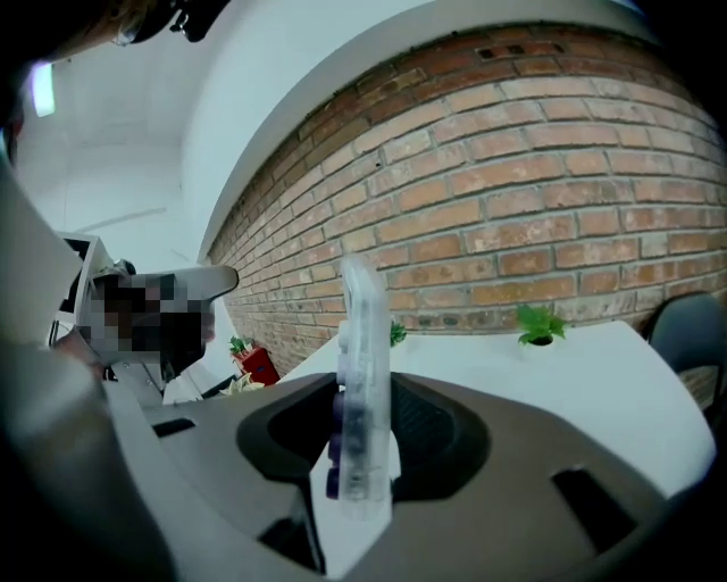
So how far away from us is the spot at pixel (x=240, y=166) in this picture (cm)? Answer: 45.0
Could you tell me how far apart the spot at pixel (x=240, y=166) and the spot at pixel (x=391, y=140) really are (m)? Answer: 0.526
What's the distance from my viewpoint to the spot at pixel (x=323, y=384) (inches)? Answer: 3.3
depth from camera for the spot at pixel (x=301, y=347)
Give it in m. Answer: 0.794
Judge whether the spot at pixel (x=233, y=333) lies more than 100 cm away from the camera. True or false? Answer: True
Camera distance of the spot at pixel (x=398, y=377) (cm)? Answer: 8.9
